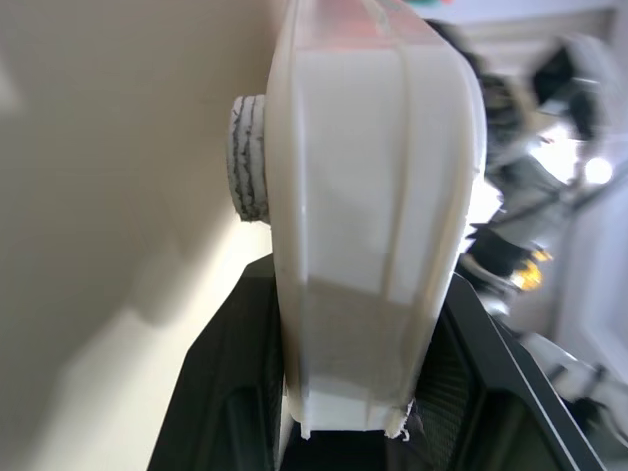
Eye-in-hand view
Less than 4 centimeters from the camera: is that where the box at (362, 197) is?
no

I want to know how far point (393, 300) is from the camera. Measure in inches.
Its depth is about 2.4 inches.

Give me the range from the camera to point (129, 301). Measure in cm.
Maybe 9.1 centimeters.

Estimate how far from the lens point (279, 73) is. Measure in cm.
Roughly 6.0 centimeters from the viewpoint.

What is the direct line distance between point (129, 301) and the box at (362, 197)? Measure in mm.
My estimate is 64 millimeters.

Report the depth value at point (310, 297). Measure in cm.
The camera is 6.2 centimeters from point (310, 297).

